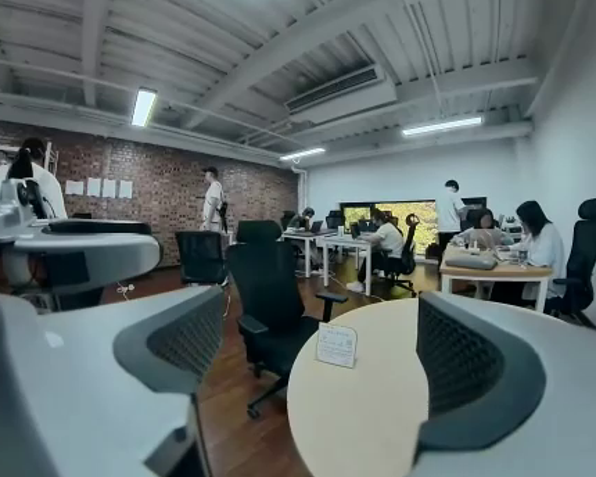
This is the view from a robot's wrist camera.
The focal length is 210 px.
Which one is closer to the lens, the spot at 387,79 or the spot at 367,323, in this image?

Closer: the spot at 367,323

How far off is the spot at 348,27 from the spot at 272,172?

Around 4.45m, point to point.

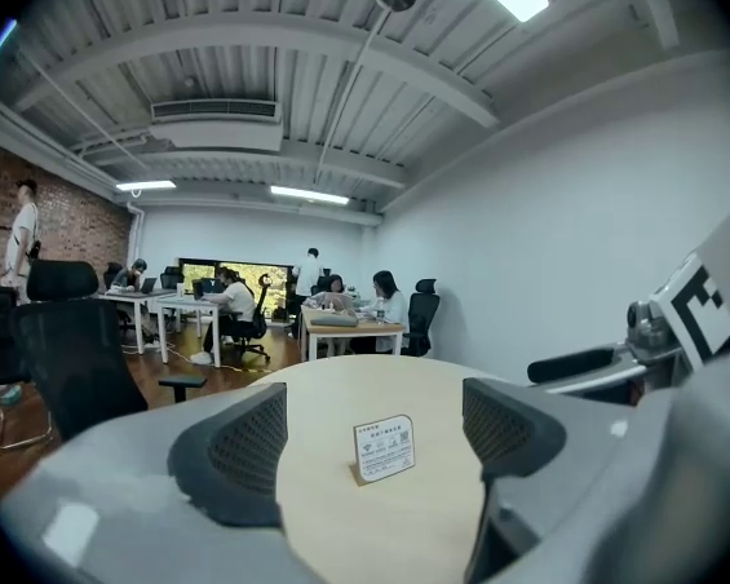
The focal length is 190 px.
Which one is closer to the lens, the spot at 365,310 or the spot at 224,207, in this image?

Closer: the spot at 365,310

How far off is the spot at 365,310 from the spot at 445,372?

Around 1.40m, point to point.

